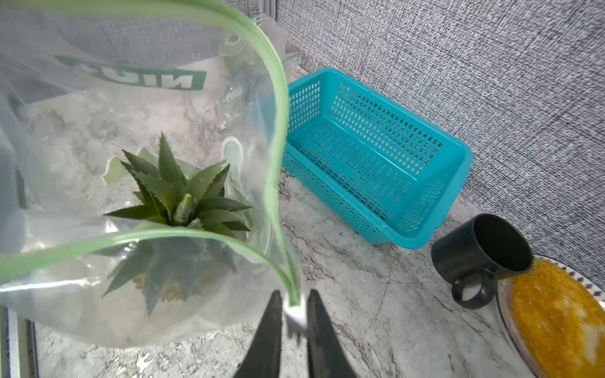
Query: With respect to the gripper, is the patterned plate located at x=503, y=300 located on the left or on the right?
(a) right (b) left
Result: a
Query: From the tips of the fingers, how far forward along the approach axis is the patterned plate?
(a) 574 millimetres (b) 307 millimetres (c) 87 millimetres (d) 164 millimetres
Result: d
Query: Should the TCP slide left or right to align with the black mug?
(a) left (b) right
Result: b
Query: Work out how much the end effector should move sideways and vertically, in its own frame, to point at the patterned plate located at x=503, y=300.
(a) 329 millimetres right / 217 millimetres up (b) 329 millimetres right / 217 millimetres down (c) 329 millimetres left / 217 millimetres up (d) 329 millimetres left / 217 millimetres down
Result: b
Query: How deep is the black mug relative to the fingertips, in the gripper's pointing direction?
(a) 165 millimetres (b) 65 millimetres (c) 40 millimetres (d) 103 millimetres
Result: a
